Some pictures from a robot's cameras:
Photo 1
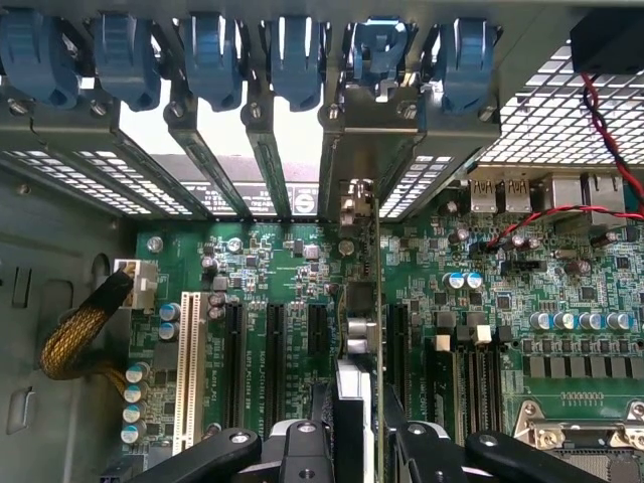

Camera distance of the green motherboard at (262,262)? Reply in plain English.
I'd say 20.8 centimeters.

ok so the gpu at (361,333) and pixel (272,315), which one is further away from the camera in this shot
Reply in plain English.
pixel (272,315)

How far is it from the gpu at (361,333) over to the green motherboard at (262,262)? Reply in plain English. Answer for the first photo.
roughly 8.3 centimeters

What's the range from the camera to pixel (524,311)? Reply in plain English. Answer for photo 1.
Depth: 20.7 centimeters.

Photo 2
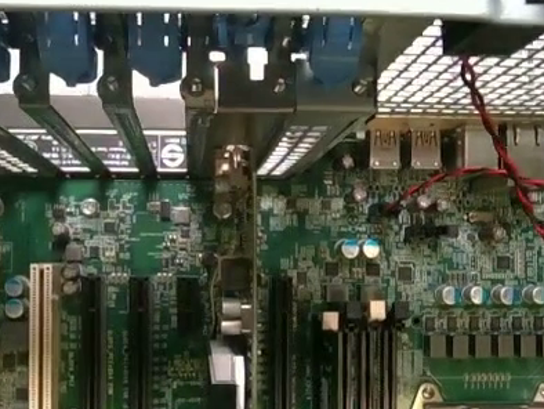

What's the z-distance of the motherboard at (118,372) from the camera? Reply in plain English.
I'd estimate 22.8 centimeters.

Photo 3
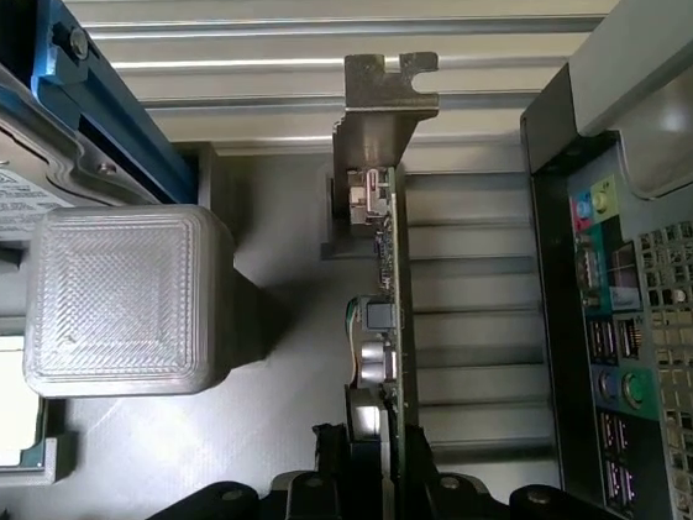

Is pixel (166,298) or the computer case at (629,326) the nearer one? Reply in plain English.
pixel (166,298)

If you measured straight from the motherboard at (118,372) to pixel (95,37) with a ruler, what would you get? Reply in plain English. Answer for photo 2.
15.4 centimeters

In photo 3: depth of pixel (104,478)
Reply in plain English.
Pixel (104,478) sits about 19.5 centimeters away.

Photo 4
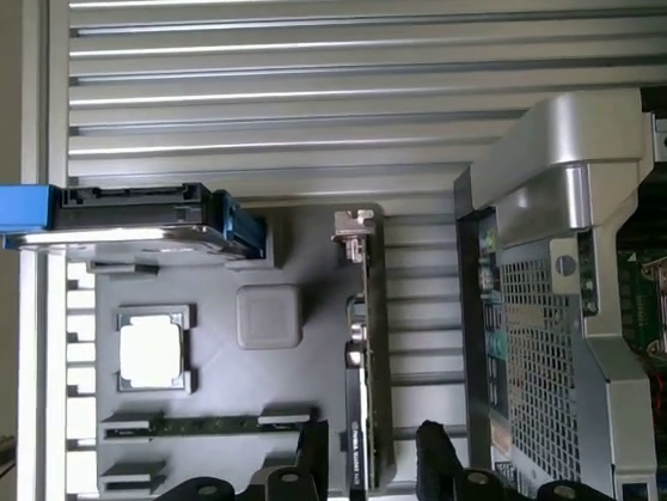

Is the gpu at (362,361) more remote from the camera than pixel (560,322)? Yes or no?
Yes

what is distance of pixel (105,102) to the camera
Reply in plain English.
The depth is 37.6 centimeters.

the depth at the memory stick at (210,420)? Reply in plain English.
Looks like 33.7 centimeters.

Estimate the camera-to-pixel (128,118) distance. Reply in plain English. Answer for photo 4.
About 37.3 centimeters.

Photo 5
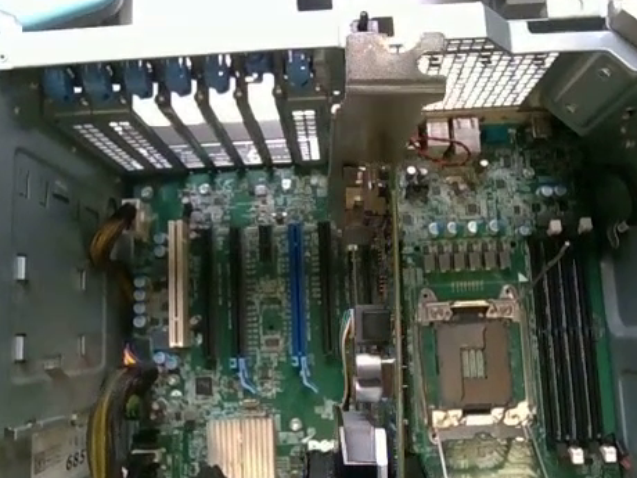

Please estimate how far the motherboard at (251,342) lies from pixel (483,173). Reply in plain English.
The distance is about 20.1 centimeters.

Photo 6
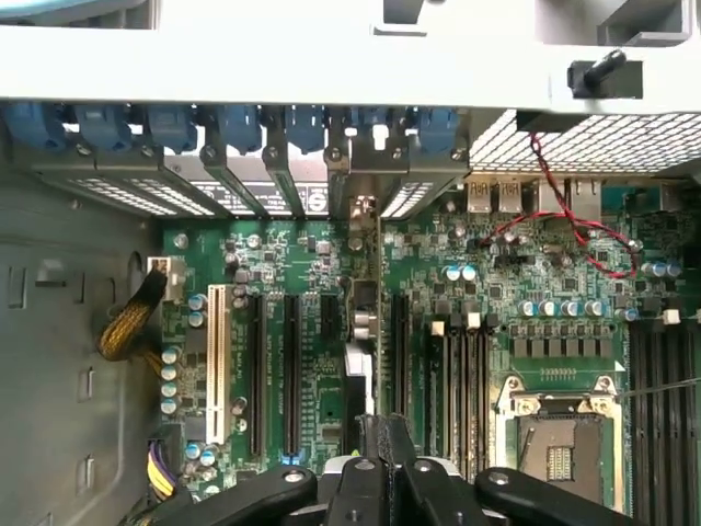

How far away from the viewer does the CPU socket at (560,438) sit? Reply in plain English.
Close to 25.1 centimeters.

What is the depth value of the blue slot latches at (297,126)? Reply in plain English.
It's 12.8 centimeters away.

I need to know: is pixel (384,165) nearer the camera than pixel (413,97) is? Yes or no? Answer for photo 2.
No

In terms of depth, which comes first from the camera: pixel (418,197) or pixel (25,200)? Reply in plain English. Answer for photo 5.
That's pixel (25,200).

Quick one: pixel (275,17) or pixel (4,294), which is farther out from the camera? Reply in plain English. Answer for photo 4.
Pixel (4,294), by depth.

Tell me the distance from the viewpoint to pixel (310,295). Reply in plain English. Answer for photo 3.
The camera is 21.1 centimeters from pixel (310,295).

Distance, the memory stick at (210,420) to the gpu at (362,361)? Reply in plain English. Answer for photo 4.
roughly 13.7 centimeters

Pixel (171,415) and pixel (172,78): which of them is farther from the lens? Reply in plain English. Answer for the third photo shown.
Pixel (172,78) is deeper.

